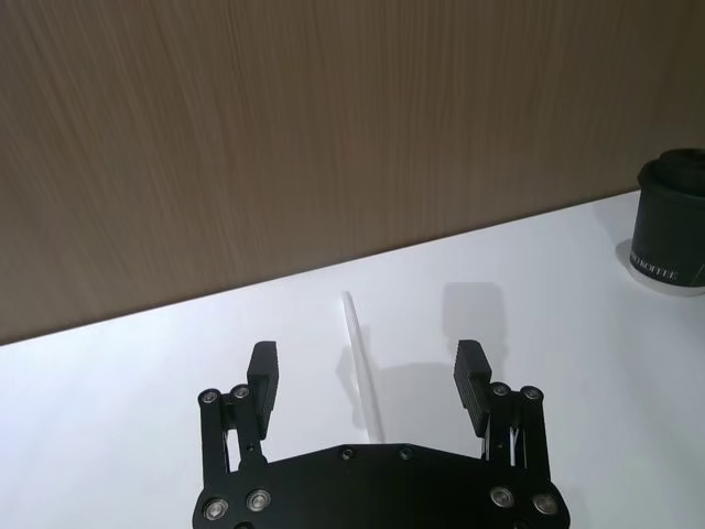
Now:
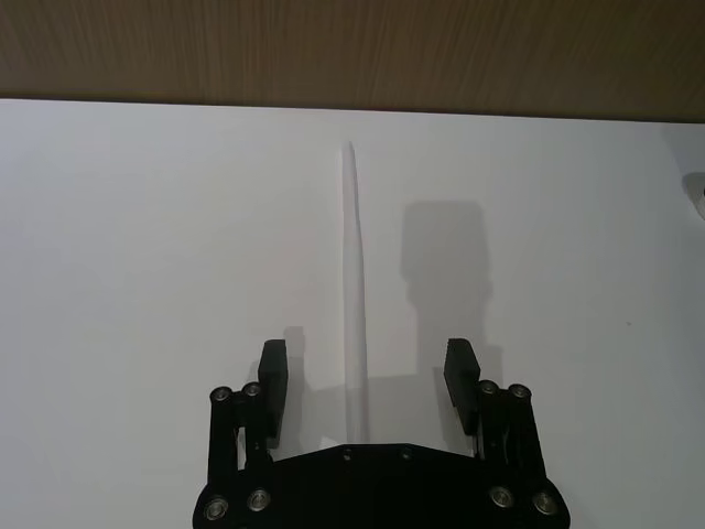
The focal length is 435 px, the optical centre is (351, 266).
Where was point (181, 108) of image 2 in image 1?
[217, 294]
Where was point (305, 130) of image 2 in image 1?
[311, 288]
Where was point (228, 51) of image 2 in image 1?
[244, 247]
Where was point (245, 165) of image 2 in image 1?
[273, 329]
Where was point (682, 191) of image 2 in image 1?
[616, 260]
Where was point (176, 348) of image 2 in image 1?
hidden
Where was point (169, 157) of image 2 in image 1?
[217, 336]
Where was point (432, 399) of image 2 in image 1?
hidden
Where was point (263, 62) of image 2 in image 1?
[271, 247]
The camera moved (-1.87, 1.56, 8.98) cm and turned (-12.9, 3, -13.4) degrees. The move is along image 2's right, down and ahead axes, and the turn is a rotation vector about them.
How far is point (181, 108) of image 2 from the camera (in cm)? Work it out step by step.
Same point in image 1: (217, 294)
Lens distortion: small
With the camera's turn undone = (217, 294) rotated by (12.9, -3, 13.4) degrees = (198, 160)
Shift in y = 160 - 108 = 52 px
Pixels from centre = 160 - 266 = -106 px
Depth = (focal length * move down - pixels from centre * move ahead) / shift = (435 * 1.56 - (-106) * 8.98) / 52 = (678.6 - (-951.88)) / 52 = 1630.48 / 52 = 31.4 cm
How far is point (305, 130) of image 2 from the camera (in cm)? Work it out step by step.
Same point in image 1: (311, 288)
Lens distortion: small
With the camera's turn undone = (311, 288) rotated by (12.9, -3, 13.4) degrees = (295, 177)
Shift in y = 177 - 130 = 47 px
Pixels from centre = 177 - 266 = -89 px
Depth = (focal length * move down - pixels from centre * move ahead) / shift = (435 * 1.56 - (-89) * 8.98) / 47 = (678.6 - (-799.22)) / 47 = 1477.82 / 47 = 31.4 cm
